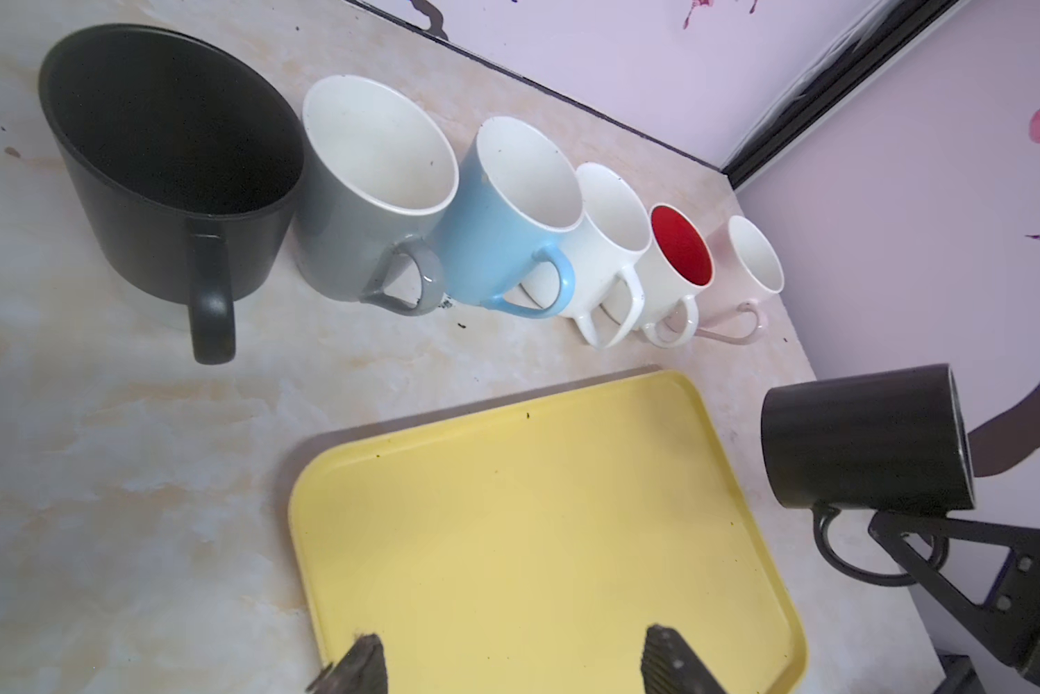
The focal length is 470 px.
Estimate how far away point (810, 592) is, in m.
0.466
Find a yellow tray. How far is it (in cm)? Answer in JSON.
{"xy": [503, 536], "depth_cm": 30.3}
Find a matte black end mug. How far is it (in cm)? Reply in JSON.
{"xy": [179, 134], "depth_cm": 22.4}
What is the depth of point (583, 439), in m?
0.372
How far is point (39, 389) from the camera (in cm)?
20.7
